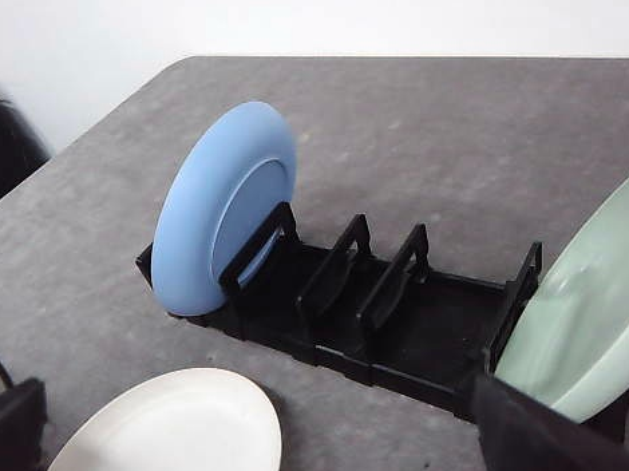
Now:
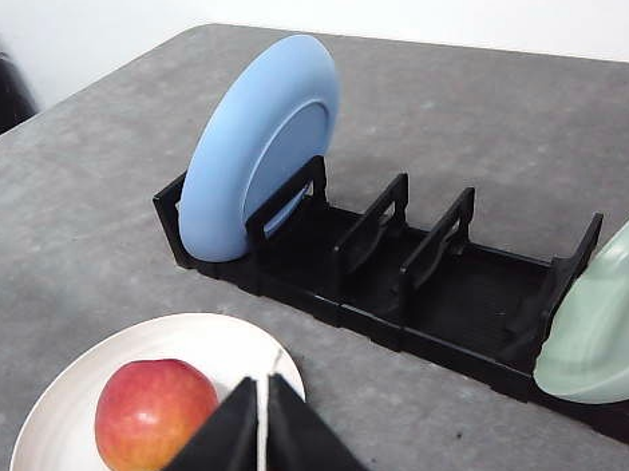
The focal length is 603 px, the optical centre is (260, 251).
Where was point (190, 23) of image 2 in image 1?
[174, 57]
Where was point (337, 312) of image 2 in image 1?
[313, 352]
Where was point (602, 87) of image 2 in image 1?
[561, 88]
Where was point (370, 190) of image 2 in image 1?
[341, 221]
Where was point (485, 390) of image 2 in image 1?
[449, 417]
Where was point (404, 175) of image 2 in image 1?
[361, 216]
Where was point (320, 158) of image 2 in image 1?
[286, 204]
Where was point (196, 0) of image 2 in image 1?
[173, 36]
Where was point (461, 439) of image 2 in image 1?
[428, 469]
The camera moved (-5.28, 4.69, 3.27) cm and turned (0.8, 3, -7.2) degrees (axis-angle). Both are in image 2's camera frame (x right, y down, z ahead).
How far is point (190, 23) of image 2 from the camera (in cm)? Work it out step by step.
Same point in image 1: (174, 57)
Lens distortion: small
With the camera's turn undone = (174, 57) rotated by (-0.8, -3, 7.2) degrees = (167, 54)
Parallax in y = 54 − 23 = 31 px
Pixels from centre = 54 − 251 = -197 px
Depth = (focal length × move down − pixels from centre × move ahead) / parallax = (603 × 4.69 − (-197) × 3.27) / 31 = (2828.07 − (-644.19)) / 31 = 3472.26 / 31 = 112.0 cm
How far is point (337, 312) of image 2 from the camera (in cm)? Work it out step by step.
Same point in image 1: (313, 352)
Lens distortion: small
With the camera's turn undone = (313, 352) rotated by (-0.8, -3, 7.2) degrees = (268, 364)
Parallax in x = 268 − 337 = -69 px
Pixels from centre = 268 − 260 = 8 px
Depth = (focal length × move right − pixels from centre × move ahead) / parallax = (603 × (-5.28) − 8 × 3.27) / (-69) = (-3183.84 − 26.16) / (-69) = -3210 / (-69) = 46.5 cm
